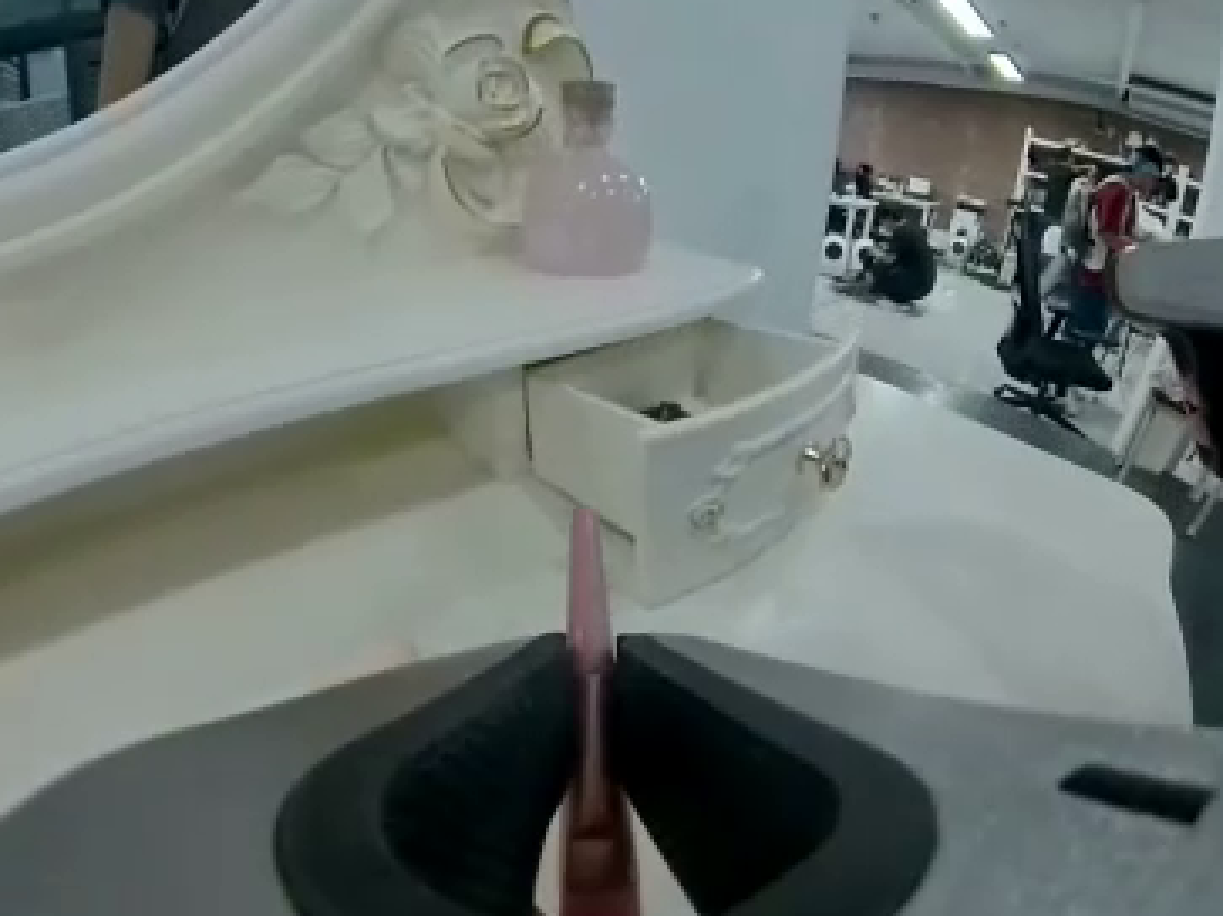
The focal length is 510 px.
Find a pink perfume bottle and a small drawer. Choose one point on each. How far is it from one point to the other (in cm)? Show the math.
Pink perfume bottle: at (584, 197), depth ≈ 26.5 cm
Small drawer: at (692, 446), depth ≈ 17.1 cm
Gap across the image ≈ 12.9 cm
Depth gap = 26.5 − 17.1 = 9.4 cm
Distance = √(gap across the image² + depth gap²) = √(12.9² + 9.4²) = 16.0 cm
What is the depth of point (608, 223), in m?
0.270
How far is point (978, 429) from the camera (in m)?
0.309
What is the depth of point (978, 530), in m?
0.223
